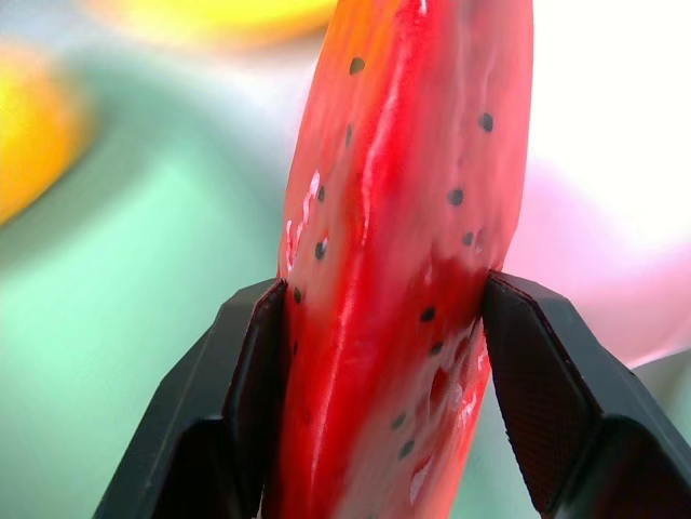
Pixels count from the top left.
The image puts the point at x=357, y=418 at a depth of 2.5 in.
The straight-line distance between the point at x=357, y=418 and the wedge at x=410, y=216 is 1.2 in.
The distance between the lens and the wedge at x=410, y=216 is 2.5 in.
